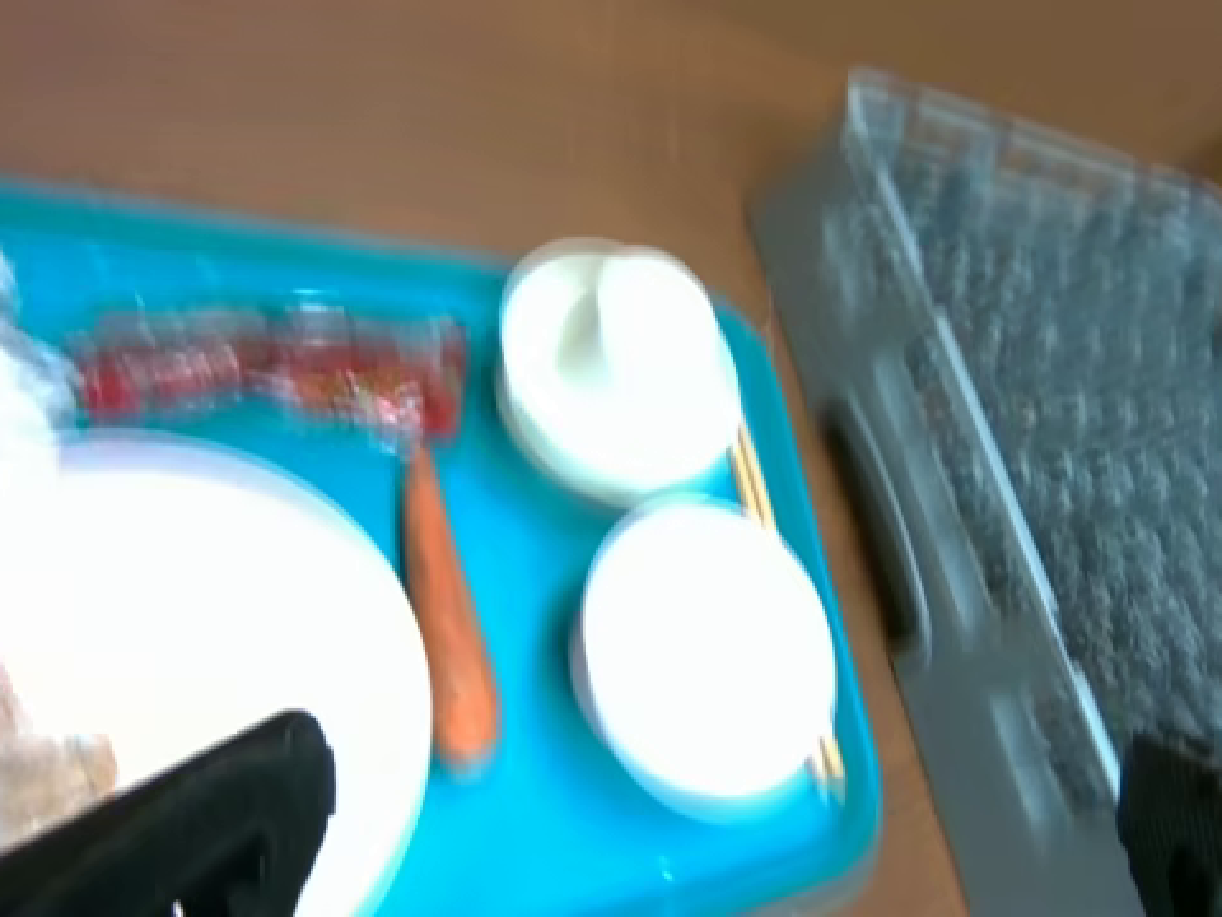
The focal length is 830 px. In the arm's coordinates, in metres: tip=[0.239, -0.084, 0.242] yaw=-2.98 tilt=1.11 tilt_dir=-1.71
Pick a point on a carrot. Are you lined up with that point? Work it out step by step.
Carrot: pixel (439, 594)
Going straight down, the gripper lands at: (335, 901)
Error right in the image ≈ 0.009 m
Error up in the image ≈ 0.107 m
Image right, in the arm's axes = (cos(yaw), sin(yaw)) = (cos(-2.98), sin(-2.98)) = (-0.987, -0.161)
Image up, in the arm's axes = (-sin(yaw), cos(yaw)) = (0.161, -0.987)
Move = error right × image right + error up × image up = 0.009 × (-0.987, -0.161) + 0.107 × (0.161, -0.987) = (0.008, -0.107) m
Goal = tip + move = (0.239, -0.084) + (0.008, -0.107) = (0.247, -0.191) m
Length of the move = √(0.008² + (-0.107)²) = 0.107 m
Lined up (within 0.02 m)? 0.107 ≥ 0.02, so no
